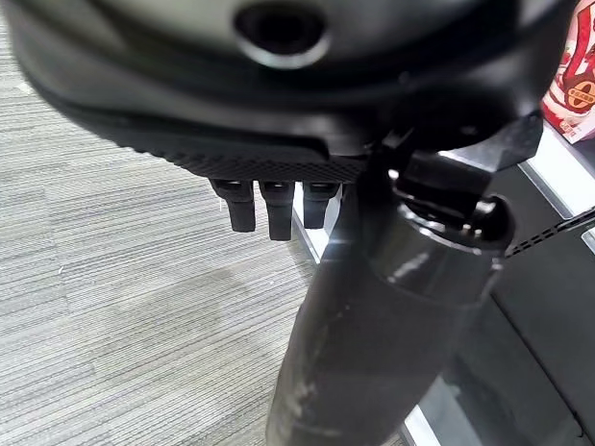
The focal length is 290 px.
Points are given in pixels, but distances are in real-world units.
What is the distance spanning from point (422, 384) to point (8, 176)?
86.0cm

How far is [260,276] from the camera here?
0.685 meters

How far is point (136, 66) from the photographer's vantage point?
0.165 ft

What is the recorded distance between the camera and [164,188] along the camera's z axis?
726mm

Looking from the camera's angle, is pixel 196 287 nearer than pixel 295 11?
No

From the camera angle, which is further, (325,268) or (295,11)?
(325,268)

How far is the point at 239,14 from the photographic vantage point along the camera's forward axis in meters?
0.044

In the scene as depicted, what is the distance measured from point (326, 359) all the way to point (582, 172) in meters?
0.329

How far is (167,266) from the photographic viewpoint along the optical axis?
0.636 meters

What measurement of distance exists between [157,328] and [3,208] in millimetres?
389

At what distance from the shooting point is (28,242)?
58.5 cm

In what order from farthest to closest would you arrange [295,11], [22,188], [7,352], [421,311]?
1. [22,188]
2. [7,352]
3. [421,311]
4. [295,11]

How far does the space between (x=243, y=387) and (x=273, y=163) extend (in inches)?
23.59

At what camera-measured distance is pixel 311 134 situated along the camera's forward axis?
0.207 ft

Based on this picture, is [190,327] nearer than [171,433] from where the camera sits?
No

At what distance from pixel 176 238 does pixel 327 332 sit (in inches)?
25.93

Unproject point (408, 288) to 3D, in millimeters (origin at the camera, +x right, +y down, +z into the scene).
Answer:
(24, 14, 62)

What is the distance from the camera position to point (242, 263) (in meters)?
0.687

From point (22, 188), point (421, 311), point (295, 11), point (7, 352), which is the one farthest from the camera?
point (22, 188)

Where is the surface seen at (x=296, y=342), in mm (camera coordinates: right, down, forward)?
(0, 37, 88)

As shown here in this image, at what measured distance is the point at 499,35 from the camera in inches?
1.77

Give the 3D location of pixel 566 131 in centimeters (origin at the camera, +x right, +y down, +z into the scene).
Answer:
(28.8, -9.8, 30.2)

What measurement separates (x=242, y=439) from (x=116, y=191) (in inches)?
22.89
